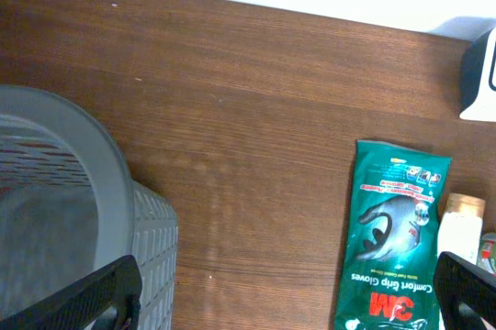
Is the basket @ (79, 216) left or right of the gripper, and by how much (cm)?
left: 28.2
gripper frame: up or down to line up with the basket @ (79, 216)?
down
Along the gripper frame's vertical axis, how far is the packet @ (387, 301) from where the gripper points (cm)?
down: 27.1
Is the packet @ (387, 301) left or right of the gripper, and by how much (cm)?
right: 13.3
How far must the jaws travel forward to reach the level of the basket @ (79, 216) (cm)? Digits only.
25.4
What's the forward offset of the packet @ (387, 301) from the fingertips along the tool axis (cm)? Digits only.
21.1
